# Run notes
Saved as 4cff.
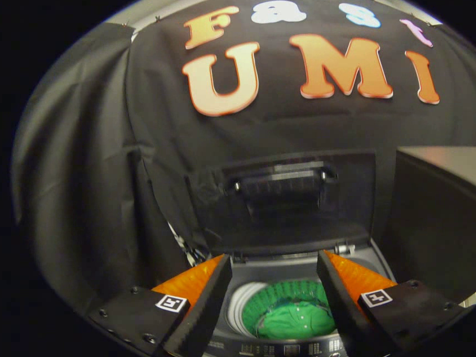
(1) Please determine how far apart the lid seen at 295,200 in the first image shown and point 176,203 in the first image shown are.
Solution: Around 27.2 inches
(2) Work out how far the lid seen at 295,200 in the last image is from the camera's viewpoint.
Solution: Around 12.3 inches
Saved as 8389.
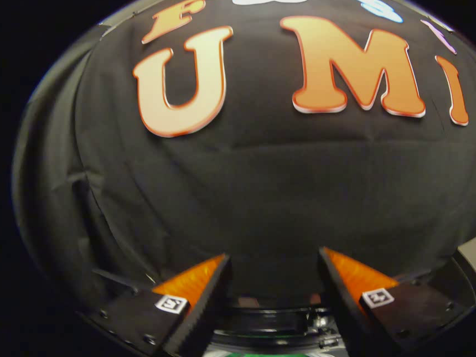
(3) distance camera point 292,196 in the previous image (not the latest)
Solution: Around 12.3 inches
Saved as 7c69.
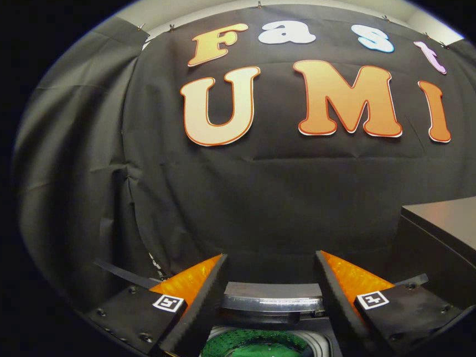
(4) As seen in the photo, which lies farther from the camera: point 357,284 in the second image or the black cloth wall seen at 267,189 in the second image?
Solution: The black cloth wall seen at 267,189 in the second image
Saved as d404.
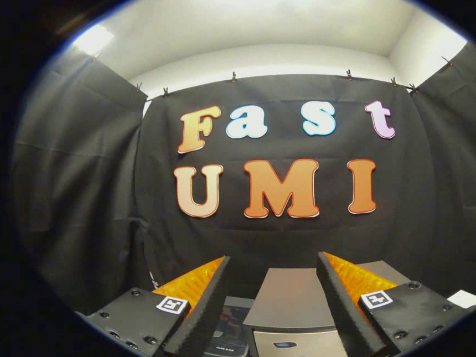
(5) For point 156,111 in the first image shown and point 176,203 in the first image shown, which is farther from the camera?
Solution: Point 176,203 in the first image shown
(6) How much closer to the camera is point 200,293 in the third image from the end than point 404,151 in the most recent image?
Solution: 23.7 inches
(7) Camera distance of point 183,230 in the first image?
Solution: Around 34.9 inches
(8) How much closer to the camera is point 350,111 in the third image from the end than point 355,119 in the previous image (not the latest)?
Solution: 5.4 inches
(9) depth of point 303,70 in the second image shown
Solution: Around 12.3 inches
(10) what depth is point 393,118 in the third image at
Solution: Around 16.1 inches
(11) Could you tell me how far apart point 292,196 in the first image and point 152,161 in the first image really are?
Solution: Around 25.9 inches
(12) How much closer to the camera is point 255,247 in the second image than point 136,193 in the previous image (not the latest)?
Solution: 5.9 inches
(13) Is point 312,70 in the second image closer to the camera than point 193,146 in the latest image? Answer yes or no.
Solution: Yes
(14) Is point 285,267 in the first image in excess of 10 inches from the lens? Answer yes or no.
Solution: Yes
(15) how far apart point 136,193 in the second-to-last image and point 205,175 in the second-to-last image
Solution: Around 13.1 inches
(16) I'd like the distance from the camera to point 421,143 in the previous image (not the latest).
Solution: Around 15.0 inches
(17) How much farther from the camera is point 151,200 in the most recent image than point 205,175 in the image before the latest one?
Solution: 16.1 inches
